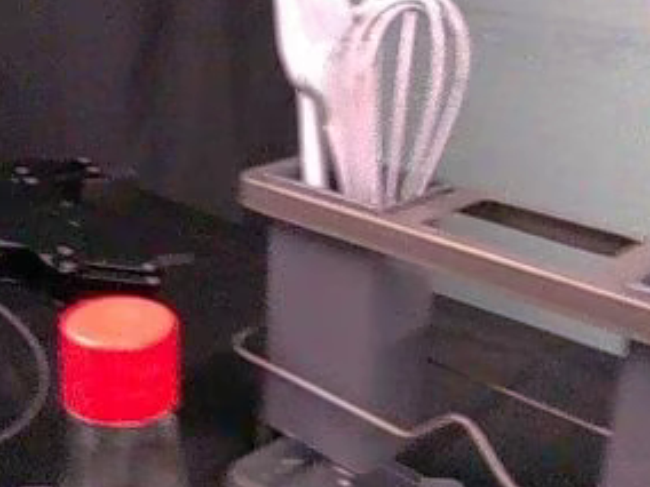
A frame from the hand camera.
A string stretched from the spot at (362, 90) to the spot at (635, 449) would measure 6.3 in.
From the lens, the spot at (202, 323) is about 23.7 in away.
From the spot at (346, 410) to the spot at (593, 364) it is 10.3 in.
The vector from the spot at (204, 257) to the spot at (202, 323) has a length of 4.4 in.
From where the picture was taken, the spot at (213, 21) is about 37.8 in away.
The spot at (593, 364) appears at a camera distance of 23.2 in.
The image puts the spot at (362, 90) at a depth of 14.3 in.
